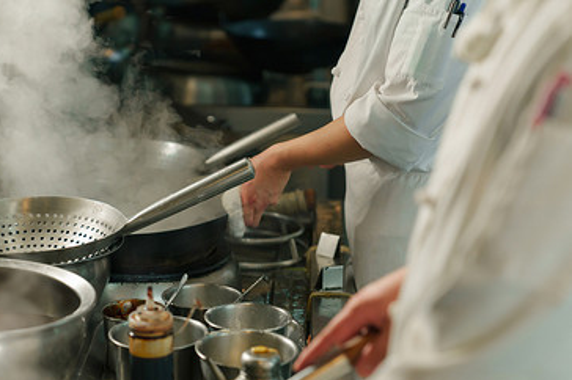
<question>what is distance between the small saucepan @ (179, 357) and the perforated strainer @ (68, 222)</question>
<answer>0.37 meters</answer>
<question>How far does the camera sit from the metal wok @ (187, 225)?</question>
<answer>2.06 meters</answer>
